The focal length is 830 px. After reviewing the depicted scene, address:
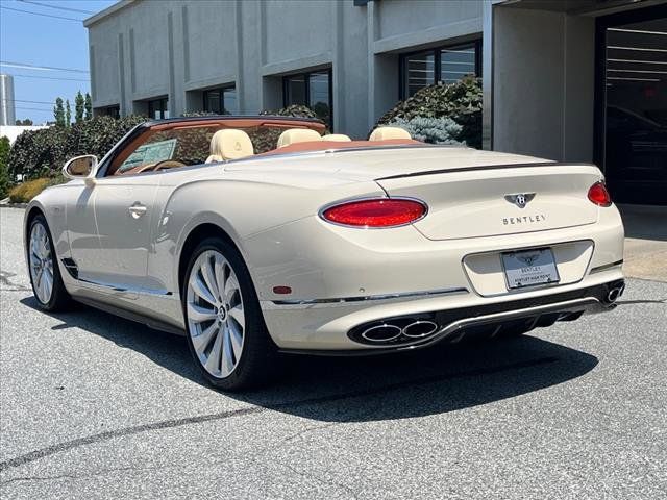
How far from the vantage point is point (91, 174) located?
5863 millimetres

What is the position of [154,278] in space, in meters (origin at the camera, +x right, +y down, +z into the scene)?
(-1.05, 0.17, 4.90)

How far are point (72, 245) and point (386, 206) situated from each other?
10.1ft

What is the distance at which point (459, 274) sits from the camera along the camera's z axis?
374 cm

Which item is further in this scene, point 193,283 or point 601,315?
point 601,315

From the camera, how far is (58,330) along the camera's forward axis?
609cm

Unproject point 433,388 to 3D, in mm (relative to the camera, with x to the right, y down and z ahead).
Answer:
(515, 714, 4316)

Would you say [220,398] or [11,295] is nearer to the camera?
[220,398]

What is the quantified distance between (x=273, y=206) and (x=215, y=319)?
803mm

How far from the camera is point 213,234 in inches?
172

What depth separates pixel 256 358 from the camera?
412cm

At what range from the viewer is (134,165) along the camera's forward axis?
593 cm

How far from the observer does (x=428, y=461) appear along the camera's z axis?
3.35 metres

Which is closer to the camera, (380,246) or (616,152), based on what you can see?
(380,246)

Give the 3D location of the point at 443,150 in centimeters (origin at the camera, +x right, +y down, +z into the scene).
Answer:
(63, -57, 482)

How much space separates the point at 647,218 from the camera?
38.9 feet

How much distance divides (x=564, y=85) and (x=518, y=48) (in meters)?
1.30

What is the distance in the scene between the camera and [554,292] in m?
3.97

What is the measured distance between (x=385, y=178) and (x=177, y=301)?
1.55m

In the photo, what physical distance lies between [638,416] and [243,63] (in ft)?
61.8

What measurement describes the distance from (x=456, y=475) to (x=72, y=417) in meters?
1.99

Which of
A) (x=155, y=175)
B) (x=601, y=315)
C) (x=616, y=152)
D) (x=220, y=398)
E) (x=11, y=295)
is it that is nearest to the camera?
(x=220, y=398)

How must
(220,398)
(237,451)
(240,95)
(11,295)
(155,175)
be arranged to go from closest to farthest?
(237,451) → (220,398) → (155,175) → (11,295) → (240,95)
